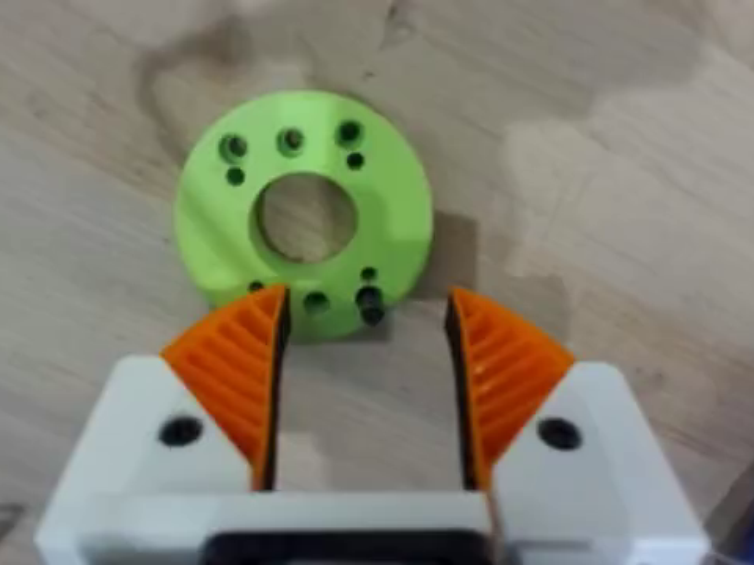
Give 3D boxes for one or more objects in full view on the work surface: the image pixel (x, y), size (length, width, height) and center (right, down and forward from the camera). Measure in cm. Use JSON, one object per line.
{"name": "green ring", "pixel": [222, 248], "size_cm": [8.4, 7.9, 2.2], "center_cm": [-2.4, -2.5, 19.8]}

